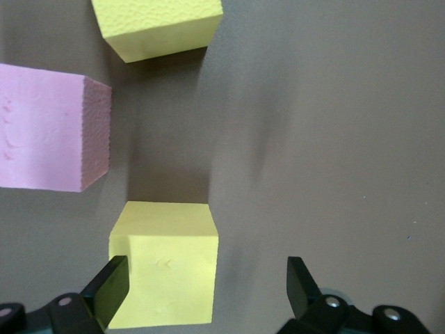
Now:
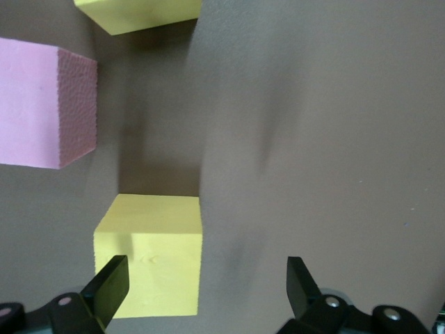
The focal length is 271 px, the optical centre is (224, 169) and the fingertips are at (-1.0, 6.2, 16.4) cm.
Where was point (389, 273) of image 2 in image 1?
[392, 281]
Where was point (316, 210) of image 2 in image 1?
[317, 221]
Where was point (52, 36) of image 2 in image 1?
[70, 65]
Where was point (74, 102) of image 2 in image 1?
[93, 126]
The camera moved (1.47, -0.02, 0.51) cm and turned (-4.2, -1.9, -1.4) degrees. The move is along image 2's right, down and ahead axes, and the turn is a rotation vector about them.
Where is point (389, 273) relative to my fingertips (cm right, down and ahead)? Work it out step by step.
Match in image 1: (392, 281)
Lens distortion: small
Corrected for the turn = (392, 281) rotated by (4.2, 1.9, 1.4) degrees = (397, 265)
Parallax in x = 397 - 389 = 8 px, too small to triangulate
Depth by eye ≈ 26.5 cm
Right of the camera ≈ 16.3 cm
Down from the camera ≈ 10.2 cm
From the fingertips = (right, down, depth) - fingertips = (16.3, 10.2, 26.5) - (-1.0, 6.2, 16.4) = (17.3, 4.0, 10.1) cm
Is that point where the fingertips would close? no
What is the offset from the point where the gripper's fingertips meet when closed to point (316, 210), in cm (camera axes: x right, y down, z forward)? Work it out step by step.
Match in image 1: (317, 221)
Lens distortion: small
Corrected for the turn = (317, 221) rotated by (4.2, 1.9, 1.4) degrees = (325, 204)
Parallax in x = 325 - 316 = 9 px, too small to triangulate
Depth by eye ≈ 23.5 cm
Right of the camera = (x - centre x) × depth / focal length = (316 - 224) × 23.5 / 271 = 8.0 cm
Down from the camera = (y - centre y) × depth / focal length = (210 - 169) × 23.5 / 271 = 3.6 cm
From the fingertips = (right, down, depth) - fingertips = (8.0, 3.6, 23.5) - (-1.0, 6.2, 16.4) = (9.0, -2.6, 7.1) cm
Is that point where the fingertips would close? no
